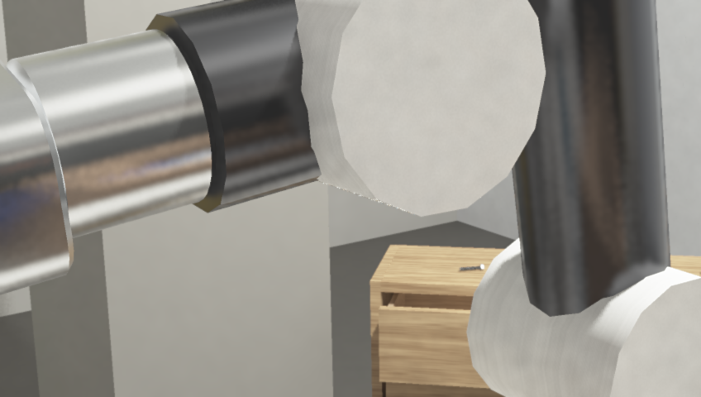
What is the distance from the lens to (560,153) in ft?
1.543

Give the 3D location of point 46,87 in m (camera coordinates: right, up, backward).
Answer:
(-0.089, 0.032, -0.326)

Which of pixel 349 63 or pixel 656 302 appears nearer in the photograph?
pixel 349 63

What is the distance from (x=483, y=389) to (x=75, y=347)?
66.4cm

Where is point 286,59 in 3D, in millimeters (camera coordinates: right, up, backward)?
(-20, 44, -351)

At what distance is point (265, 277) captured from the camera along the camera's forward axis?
1.707 metres

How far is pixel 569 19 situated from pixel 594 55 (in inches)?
0.70

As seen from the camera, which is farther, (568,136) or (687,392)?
(687,392)

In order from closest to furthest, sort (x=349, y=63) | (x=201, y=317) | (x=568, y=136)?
(x=349, y=63)
(x=568, y=136)
(x=201, y=317)

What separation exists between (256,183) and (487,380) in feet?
0.782

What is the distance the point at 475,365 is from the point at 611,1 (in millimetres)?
196

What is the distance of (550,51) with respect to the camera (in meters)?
0.456

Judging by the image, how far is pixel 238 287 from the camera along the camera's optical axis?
5.541 ft

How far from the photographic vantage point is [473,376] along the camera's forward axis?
5.544 feet

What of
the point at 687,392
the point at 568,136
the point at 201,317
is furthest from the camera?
the point at 201,317

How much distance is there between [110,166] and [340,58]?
0.248ft

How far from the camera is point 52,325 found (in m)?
1.979

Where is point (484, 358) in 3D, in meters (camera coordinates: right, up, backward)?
(0.065, -0.077, -0.542)

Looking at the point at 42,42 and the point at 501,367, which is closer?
the point at 501,367

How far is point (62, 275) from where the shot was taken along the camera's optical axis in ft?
1.083

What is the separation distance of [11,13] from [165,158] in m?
1.708

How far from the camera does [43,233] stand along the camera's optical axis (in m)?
0.313

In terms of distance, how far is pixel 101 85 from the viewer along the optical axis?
0.331 m
